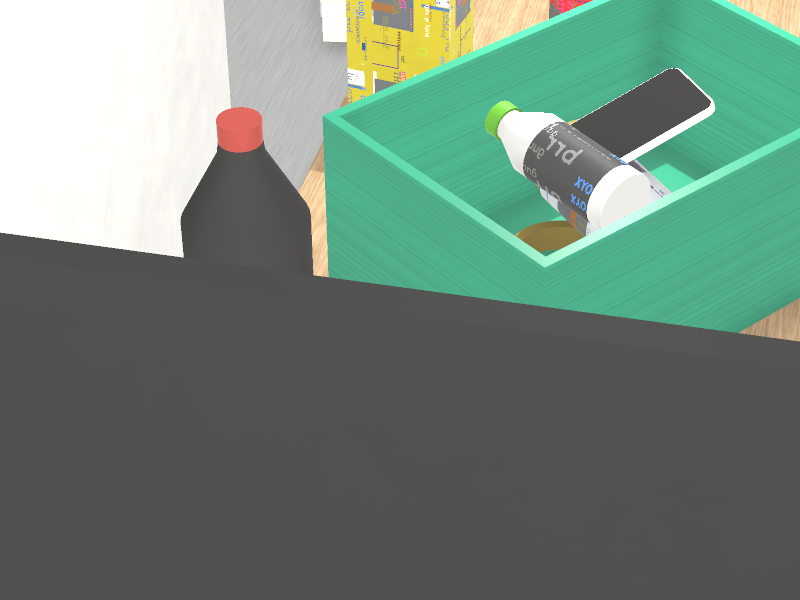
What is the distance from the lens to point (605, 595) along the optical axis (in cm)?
100.1

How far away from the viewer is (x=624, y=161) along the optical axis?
1560 millimetres

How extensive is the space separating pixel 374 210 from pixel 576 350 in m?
0.636

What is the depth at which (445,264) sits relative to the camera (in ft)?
4.849

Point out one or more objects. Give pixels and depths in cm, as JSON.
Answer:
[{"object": "bottle", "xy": [568, 164], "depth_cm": 150.2}]

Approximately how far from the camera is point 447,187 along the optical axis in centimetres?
166.1

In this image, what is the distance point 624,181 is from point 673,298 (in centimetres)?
10.0

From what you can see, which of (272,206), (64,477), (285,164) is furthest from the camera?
(285,164)

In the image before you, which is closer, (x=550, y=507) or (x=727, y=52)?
(x=550, y=507)

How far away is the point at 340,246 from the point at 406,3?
0.263 meters

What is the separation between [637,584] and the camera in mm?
991

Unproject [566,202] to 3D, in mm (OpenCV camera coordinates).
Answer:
(129, -76, 1511)

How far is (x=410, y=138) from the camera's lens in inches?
63.04

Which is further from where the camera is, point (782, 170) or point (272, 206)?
point (782, 170)

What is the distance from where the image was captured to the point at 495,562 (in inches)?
39.57

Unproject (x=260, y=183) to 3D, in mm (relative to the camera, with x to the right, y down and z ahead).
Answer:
(-91, -76, 1277)

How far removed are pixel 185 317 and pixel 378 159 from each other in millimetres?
562

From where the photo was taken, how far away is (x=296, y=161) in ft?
9.463
